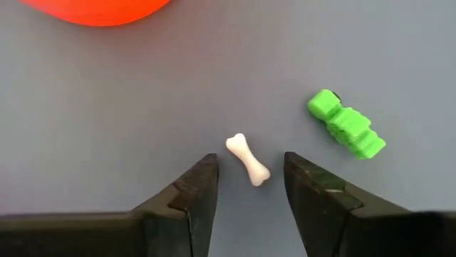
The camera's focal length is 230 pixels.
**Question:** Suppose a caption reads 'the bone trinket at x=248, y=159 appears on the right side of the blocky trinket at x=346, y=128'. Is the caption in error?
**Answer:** yes

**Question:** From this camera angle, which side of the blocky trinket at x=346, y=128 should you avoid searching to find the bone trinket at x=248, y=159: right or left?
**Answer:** right

